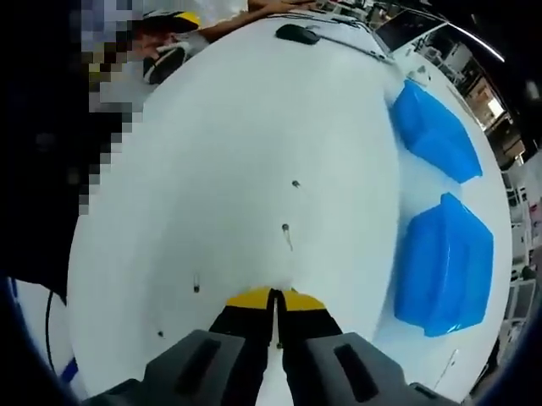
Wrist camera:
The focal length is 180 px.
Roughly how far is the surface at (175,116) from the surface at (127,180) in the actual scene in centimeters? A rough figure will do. ~9 cm.
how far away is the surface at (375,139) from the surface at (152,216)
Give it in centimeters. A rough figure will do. ~25 cm.
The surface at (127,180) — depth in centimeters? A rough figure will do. ~14 cm.
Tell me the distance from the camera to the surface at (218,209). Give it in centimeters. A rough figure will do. ~14 cm.
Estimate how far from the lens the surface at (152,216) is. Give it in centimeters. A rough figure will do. ~13 cm.
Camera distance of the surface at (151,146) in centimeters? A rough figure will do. ~16 cm.
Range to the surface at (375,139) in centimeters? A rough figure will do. ~18 cm.
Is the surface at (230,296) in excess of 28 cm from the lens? No.
